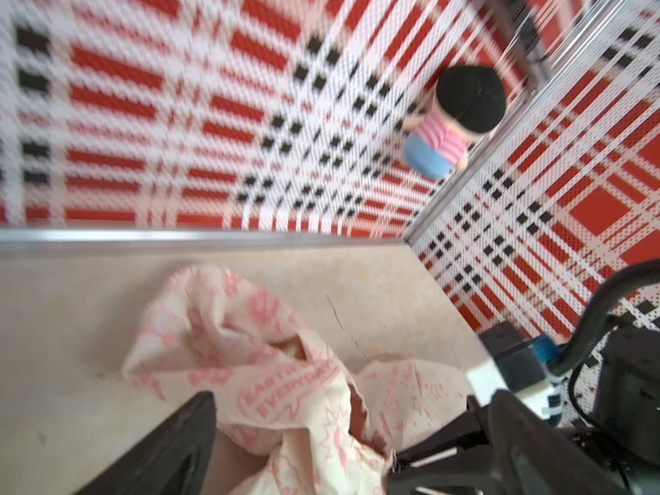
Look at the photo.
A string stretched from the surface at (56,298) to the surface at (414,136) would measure 0.469 m.
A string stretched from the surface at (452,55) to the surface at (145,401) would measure 0.580 m.
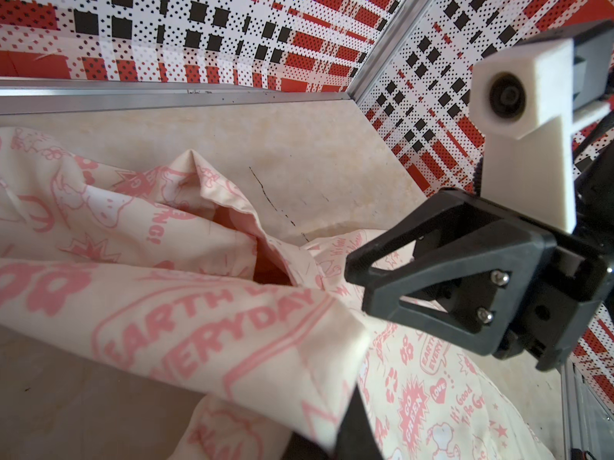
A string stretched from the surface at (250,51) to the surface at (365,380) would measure 0.459 m.
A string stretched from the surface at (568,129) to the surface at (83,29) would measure 0.417 m.
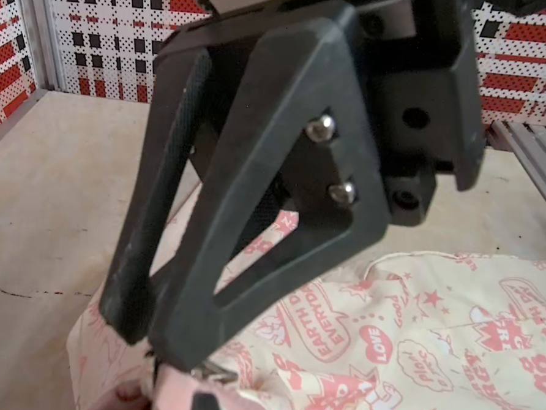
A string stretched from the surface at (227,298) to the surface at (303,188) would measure 0.041 m.
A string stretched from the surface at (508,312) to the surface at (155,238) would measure 0.413 m.
